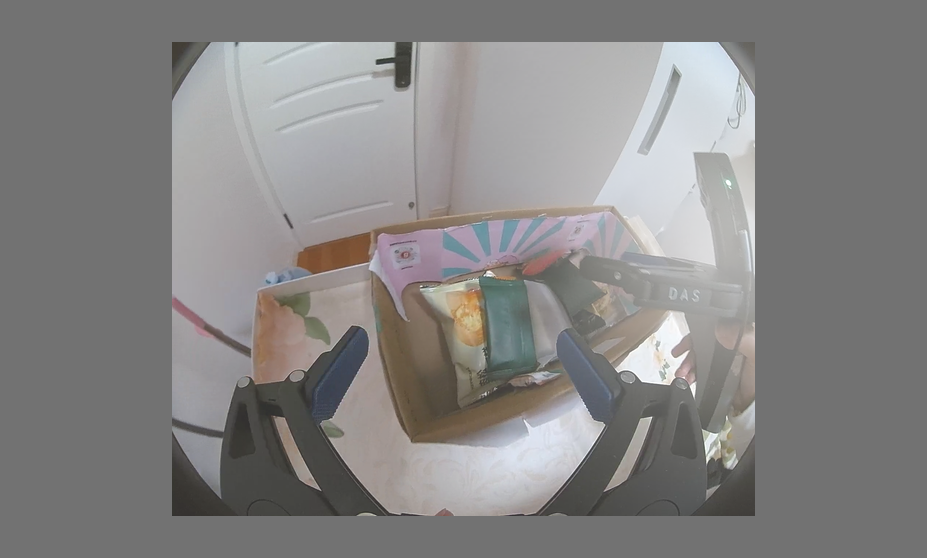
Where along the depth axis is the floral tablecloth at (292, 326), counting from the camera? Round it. Around 22 cm.
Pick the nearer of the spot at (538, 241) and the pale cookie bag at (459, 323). The pale cookie bag at (459, 323).
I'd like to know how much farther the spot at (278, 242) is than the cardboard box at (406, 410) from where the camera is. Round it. Around 77 cm.
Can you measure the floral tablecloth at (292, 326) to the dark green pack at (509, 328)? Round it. Around 26 cm.
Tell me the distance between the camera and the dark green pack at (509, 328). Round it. Around 20 cm.
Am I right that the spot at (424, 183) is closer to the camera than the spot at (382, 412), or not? No.
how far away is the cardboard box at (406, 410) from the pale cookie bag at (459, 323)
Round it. Around 10 cm.
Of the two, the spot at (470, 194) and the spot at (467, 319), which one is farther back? The spot at (470, 194).
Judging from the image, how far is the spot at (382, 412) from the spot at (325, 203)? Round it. Around 110 cm.
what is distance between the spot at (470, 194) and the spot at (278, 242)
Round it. Around 104 cm.
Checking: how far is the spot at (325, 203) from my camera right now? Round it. Around 96 cm.
